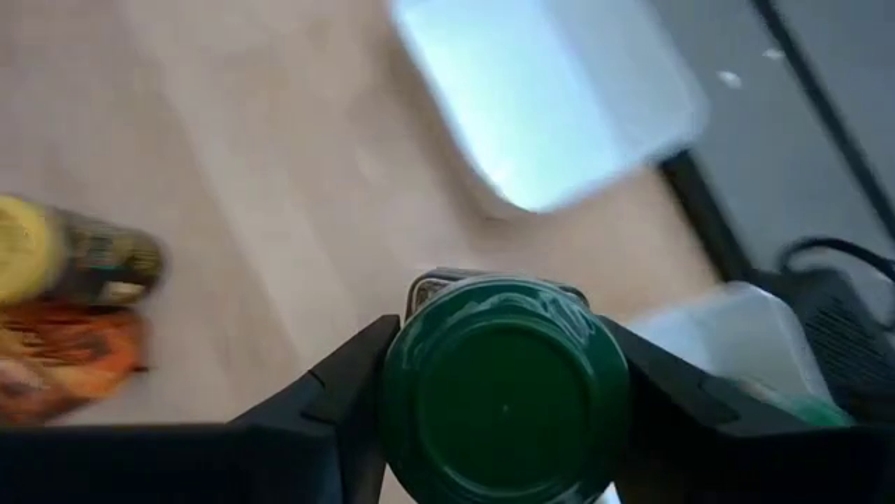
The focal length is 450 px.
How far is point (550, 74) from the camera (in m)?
0.34
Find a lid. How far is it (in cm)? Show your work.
Location: (30, 247)
Edge pixels: (29, 203), (29, 297)
Apparent size = 297 − 203 = 94 px
Real size ≈ 4.2 cm
Distance from the camera = focal length × real size / apparent size = 450 × 4.2 / 94 = 20.1 cm
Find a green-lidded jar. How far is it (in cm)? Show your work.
Location: (505, 391)
Edge pixels: (381, 389), (628, 389)
Apparent size = 628 − 381 = 247 px
Real size ≈ 4.1 cm
Distance from the camera = focal length × real size / apparent size = 450 × 4.1 / 247 = 7.5 cm
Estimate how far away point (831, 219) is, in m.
1.29
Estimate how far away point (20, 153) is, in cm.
29.9
